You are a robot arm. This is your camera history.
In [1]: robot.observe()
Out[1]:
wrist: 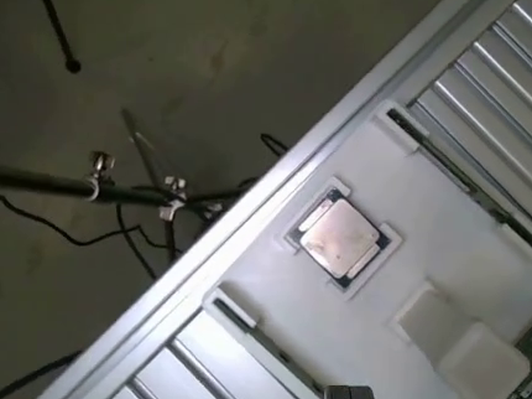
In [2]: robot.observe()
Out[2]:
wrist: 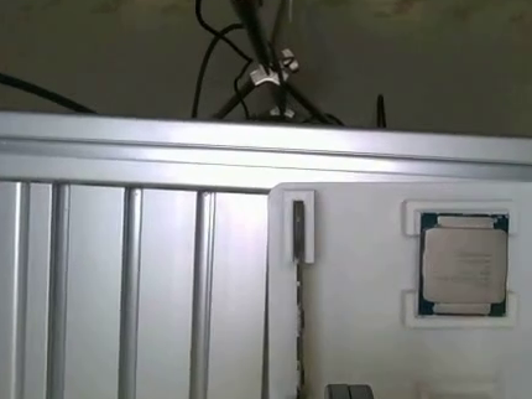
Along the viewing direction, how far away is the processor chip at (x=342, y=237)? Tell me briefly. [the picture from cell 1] Roughly 0.32 metres.
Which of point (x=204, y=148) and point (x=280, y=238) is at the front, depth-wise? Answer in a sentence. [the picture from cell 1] It looks like point (x=280, y=238) is nearer.
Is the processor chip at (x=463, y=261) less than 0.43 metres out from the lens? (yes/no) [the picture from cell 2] Yes.
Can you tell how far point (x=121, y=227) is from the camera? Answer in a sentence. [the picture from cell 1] It's 1.24 metres away.
